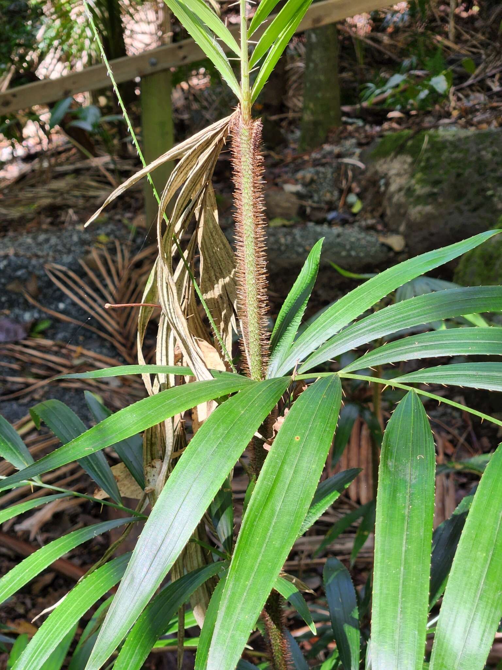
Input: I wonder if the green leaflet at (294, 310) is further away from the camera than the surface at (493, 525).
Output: Yes
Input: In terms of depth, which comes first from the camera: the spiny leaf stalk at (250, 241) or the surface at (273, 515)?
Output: The surface at (273, 515) is nearer.
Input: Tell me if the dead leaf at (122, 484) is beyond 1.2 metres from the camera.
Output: No
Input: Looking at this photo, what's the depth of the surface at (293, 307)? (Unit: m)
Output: Roughly 0.645 metres.
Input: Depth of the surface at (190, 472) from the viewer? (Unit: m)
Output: Somewhere near 0.487 metres.
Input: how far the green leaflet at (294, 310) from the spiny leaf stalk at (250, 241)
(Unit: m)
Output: Close to 0.103 metres.
